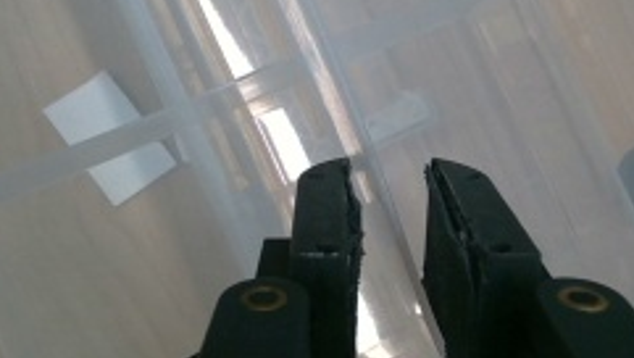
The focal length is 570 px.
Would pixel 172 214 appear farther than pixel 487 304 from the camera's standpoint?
Yes

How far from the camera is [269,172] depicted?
0.854 ft

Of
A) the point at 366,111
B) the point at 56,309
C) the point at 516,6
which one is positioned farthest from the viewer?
the point at 516,6

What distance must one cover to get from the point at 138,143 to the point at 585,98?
22.9 cm

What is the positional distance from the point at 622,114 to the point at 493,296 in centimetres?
27.3

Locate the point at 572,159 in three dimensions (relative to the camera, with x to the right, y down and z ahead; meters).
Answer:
(0.134, -0.010, 0.294)

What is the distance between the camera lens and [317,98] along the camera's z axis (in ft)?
0.873

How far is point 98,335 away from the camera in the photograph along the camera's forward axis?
0.789 feet

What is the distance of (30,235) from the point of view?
23.9 centimetres

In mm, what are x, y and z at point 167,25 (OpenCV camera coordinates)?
(-67, -69, 258)

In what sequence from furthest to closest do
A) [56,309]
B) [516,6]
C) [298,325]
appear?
1. [516,6]
2. [56,309]
3. [298,325]

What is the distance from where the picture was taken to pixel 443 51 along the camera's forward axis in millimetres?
285

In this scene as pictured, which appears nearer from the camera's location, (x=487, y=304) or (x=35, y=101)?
(x=487, y=304)

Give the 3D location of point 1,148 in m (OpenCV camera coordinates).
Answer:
(-0.131, -0.013, 0.240)

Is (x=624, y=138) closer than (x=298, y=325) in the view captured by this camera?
No

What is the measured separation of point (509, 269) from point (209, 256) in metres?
0.191

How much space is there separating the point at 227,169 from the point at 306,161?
0.036m

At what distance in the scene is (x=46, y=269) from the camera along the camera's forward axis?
0.784ft

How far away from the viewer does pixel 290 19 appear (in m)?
0.267

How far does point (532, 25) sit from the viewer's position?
298 millimetres

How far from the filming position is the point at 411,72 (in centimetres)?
28.0

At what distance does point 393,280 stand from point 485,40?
0.131 m

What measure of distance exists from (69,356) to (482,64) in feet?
0.767
